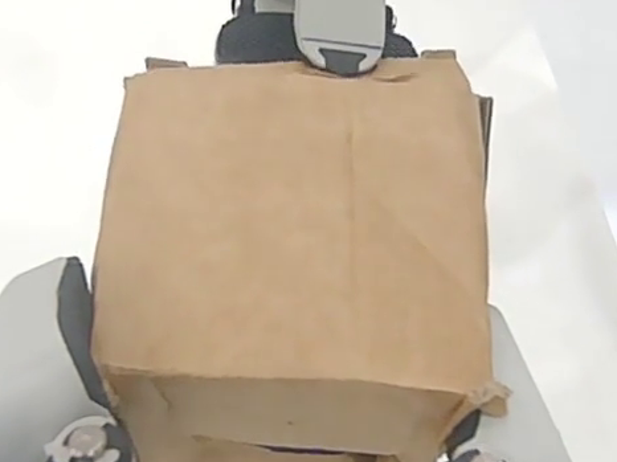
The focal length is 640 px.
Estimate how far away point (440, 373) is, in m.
0.101
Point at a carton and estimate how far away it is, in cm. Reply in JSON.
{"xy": [291, 246], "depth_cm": 11.0}
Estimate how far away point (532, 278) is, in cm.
42.5
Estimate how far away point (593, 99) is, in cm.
133.4
